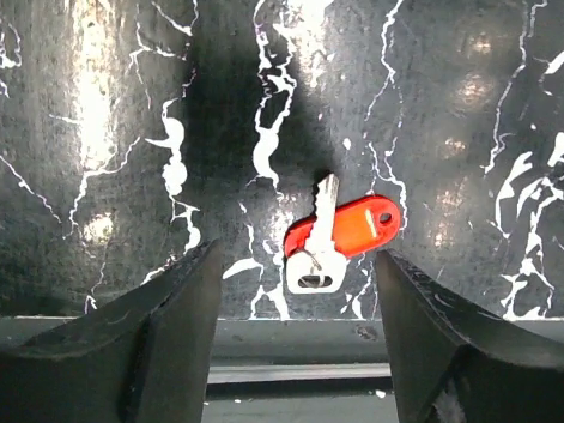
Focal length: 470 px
How big is the depth gap between the point at column 220, row 380 and the point at column 422, row 313?
A. 13.0cm
B. 8.4cm
A.
Give me the depth of the point at column 162, row 0.
A. 21.4cm
B. 10.1cm
C. 6.9cm
D. 14.7cm
D.
From where the camera is, is the point at column 481, row 351 the more distant one compared to the point at column 101, row 248?
A. No
B. Yes
A.
Please determine how far apart the point at column 481, row 351 and the point at column 162, row 0 are.
A. 22.8cm
B. 13.6cm
B.
Give the depth of the point at column 240, row 370 relative to the camera.
A. 21.5cm
B. 31.2cm
A.
Along the viewing direction, how far away is the point at column 5, row 25?
A. 28.8cm
B. 14.4cm
B.
